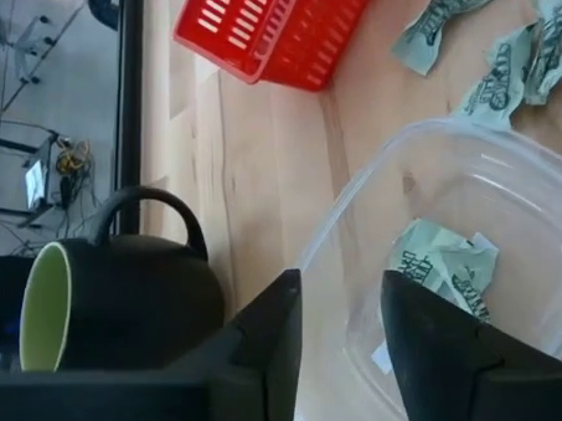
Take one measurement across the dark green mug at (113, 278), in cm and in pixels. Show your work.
Physical size ≈ 11.6 cm
Opposite edges: (29, 279), (215, 277)
Size in the image = √((215 - 29)² + (279 - 277)²) = 186 px
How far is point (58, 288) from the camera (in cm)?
25.5
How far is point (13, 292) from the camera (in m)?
2.125
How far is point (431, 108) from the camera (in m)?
0.206
